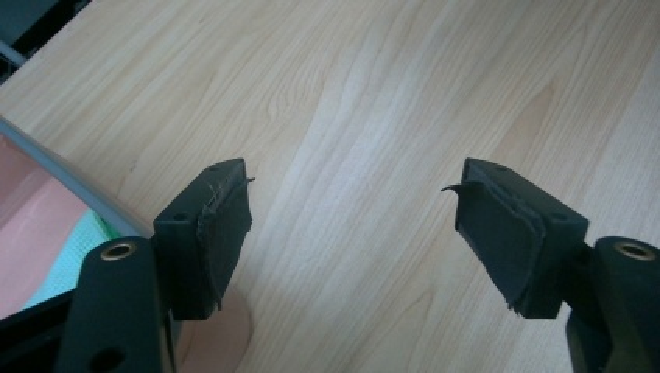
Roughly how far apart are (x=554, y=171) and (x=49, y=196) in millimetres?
356

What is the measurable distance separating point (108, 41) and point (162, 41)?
76mm

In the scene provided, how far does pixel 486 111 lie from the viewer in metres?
0.207

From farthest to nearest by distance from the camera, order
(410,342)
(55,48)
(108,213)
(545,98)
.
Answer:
(55,48) > (545,98) > (410,342) > (108,213)

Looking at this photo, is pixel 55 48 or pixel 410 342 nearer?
pixel 410 342

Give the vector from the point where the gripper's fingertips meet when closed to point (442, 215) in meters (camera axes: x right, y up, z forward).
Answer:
(0.052, -0.014, 0.075)

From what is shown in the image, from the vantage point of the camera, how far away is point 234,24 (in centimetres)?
30.8

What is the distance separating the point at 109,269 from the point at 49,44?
45.4 centimetres

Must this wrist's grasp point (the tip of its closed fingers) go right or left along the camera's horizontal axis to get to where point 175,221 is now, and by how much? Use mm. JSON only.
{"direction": "left", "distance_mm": 43}

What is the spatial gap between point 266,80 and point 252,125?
0.043 metres

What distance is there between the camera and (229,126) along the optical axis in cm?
25.5

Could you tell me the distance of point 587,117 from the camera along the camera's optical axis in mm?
190

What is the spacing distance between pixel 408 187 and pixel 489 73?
9.5 centimetres

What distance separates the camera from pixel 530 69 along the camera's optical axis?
21.2 centimetres

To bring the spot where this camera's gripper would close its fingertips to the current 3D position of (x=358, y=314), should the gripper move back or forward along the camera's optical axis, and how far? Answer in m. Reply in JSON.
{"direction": "forward", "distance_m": 0.065}

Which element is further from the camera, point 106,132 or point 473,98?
point 106,132

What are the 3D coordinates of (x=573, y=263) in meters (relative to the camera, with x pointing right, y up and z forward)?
(0.051, -0.016, 0.070)

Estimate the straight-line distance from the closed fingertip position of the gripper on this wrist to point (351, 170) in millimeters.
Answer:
102

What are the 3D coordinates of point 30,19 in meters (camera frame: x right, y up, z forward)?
(-1.182, 0.662, 1.327)

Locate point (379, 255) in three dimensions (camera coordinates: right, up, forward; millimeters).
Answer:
(27, -38, 186)

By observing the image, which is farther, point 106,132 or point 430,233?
point 106,132

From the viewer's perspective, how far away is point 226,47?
0.973 ft

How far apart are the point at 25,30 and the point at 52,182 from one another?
5.092ft

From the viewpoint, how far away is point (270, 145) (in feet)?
0.779

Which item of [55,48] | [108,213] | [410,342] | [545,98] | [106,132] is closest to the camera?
[108,213]

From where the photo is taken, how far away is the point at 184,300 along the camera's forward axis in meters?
0.077

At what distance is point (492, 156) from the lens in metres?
0.194
